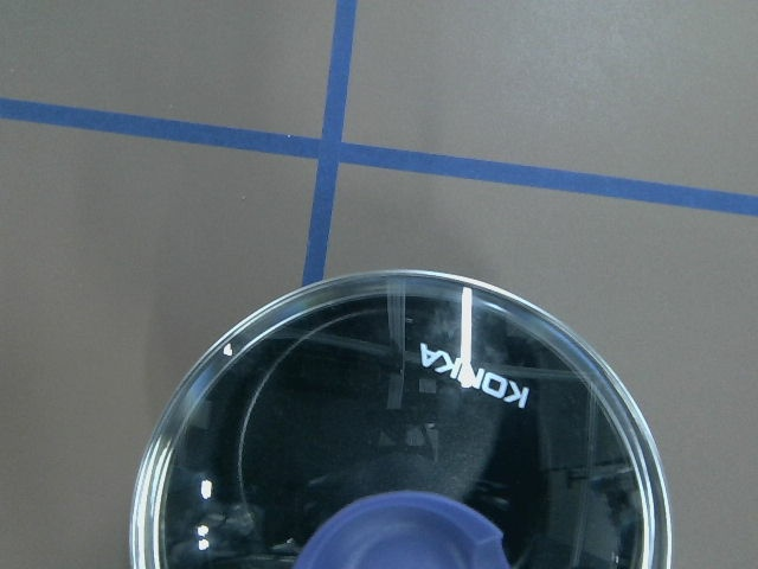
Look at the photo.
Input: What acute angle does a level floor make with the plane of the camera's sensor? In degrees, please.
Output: 2
